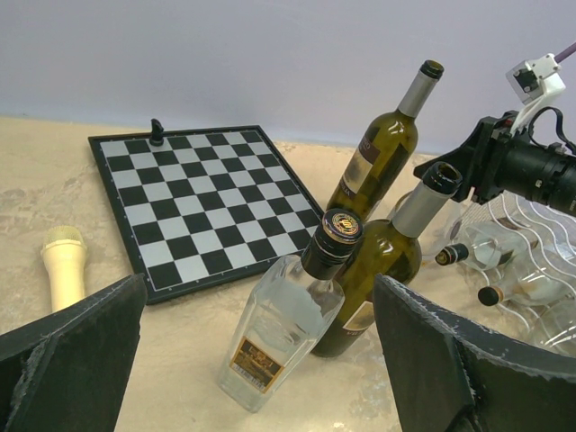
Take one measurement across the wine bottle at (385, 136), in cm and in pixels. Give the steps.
Real span ≈ 7.0 cm
Opposite edges: (368, 128), (412, 151)
Span in the image = √((412 - 368)² + (151 - 128)²) = 50 px
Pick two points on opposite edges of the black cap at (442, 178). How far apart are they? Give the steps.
Real span ≈ 2.8 cm
Opposite edges: (428, 168), (457, 188)
Span in the image = √((457 - 428)² + (188 - 168)²) = 35 px
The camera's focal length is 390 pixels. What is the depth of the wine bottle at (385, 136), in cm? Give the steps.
Distance = focal length · real span / span in the image = 390 · 7.0 / 50 = 54.6 cm
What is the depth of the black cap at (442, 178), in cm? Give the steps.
Distance = focal length · real span / span in the image = 390 · 2.8 / 35 = 31.2 cm
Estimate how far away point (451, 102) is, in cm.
85.8
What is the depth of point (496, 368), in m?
0.071
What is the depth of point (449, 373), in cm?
8.8
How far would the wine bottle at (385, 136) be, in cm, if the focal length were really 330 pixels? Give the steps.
Distance = focal length · real span / span in the image = 330 · 7.0 / 50 = 46.2 cm
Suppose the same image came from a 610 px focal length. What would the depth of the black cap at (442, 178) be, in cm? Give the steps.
Distance = focal length · real span / span in the image = 610 · 2.8 / 35 = 48.8 cm
